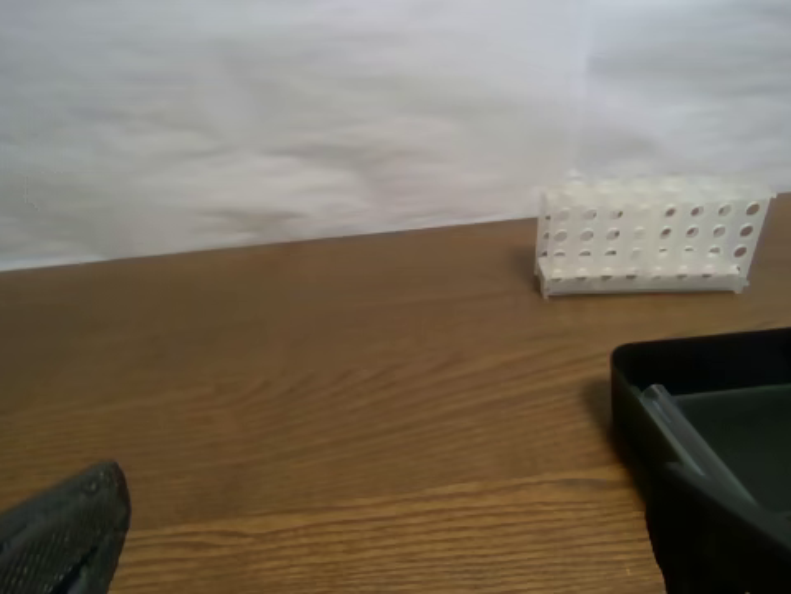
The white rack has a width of 10.0 centimeters.
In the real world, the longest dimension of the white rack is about 18.6 centimeters.
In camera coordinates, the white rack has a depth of 46.4 centimeters.
